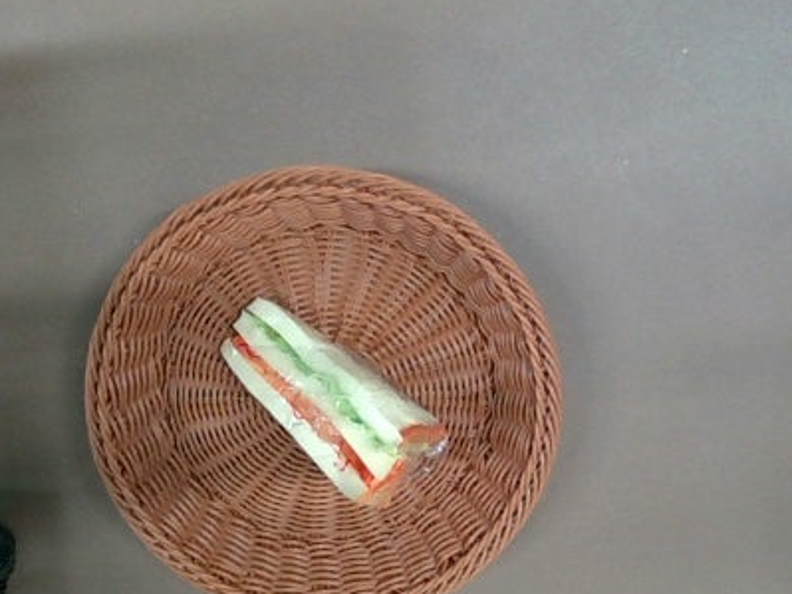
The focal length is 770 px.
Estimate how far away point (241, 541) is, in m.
0.52
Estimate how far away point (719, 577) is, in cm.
56.0
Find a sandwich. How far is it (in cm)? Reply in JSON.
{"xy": [334, 400], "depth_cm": 44.6}
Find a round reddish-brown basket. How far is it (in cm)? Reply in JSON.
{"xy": [153, 404], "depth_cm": 50.5}
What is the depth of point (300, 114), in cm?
48.9
